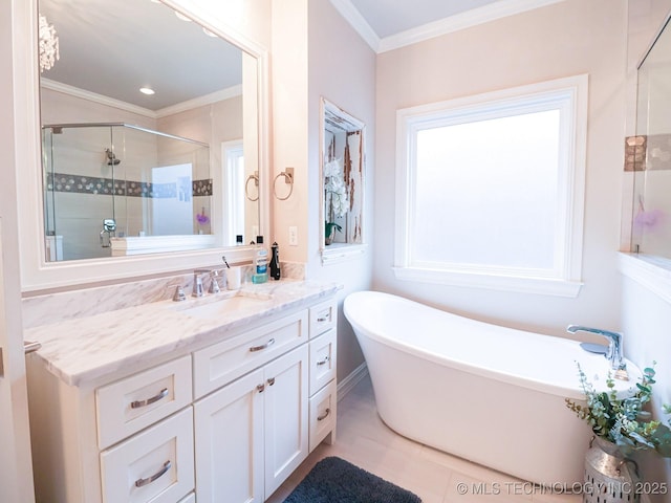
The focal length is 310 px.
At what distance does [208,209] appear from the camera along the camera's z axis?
5.58ft

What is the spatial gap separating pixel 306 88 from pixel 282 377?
1622mm

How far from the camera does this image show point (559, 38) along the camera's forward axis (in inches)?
78.5

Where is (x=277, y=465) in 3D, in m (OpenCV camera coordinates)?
(-0.26, 0.95, 1.37)

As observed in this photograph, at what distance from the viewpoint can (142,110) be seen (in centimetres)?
140

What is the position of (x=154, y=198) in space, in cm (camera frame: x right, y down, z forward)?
(-85, -25, 145)

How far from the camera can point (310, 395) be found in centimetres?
158

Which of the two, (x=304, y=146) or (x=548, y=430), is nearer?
(x=548, y=430)

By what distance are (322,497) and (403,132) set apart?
2.49 metres

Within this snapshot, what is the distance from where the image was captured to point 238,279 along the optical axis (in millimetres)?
1665

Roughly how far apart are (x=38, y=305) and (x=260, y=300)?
810 millimetres

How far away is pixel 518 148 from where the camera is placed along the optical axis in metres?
2.26

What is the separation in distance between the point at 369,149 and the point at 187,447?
7.64 feet

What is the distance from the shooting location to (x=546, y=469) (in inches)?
58.8

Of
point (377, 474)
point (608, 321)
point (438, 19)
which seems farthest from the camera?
point (438, 19)

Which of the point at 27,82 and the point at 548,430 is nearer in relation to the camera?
the point at 27,82

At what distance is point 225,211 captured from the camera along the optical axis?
1795 millimetres

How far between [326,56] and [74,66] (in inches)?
54.3

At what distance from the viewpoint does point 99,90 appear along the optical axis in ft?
4.09

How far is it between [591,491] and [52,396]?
2.03 meters

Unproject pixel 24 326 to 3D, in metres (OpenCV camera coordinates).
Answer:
(-1.01, 0.24, 1.00)

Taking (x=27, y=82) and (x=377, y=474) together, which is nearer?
(x=27, y=82)

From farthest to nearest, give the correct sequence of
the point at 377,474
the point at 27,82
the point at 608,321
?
the point at 608,321
the point at 377,474
the point at 27,82
